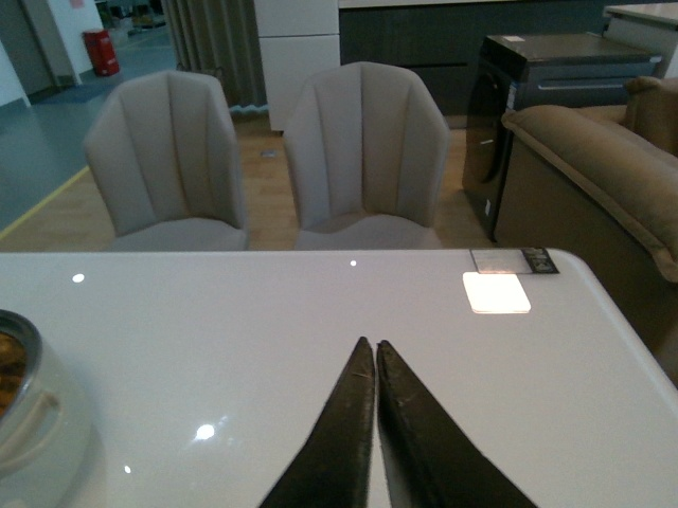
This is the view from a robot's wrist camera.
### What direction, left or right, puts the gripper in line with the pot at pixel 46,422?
left

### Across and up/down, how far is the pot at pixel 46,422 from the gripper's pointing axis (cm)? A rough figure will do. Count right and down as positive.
(-27, 24)

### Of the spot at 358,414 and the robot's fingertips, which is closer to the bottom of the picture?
the spot at 358,414

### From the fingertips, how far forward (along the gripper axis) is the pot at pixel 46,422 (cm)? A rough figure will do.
17

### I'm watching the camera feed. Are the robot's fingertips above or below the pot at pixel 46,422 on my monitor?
above

